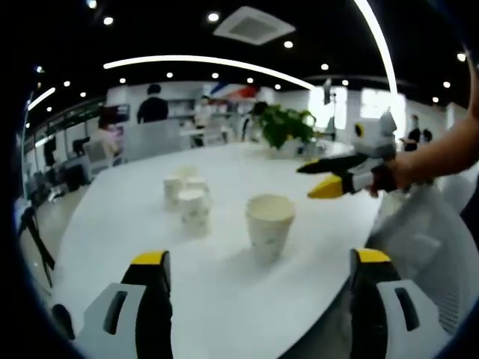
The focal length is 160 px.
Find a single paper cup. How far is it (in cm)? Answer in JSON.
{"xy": [269, 224], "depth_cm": 19.4}
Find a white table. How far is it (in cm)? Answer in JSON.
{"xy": [135, 217], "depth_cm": 31.7}
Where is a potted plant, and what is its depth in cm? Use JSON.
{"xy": [287, 126], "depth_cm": 76.8}
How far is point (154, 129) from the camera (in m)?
0.926
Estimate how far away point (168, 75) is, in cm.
348.1
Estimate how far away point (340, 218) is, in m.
0.345
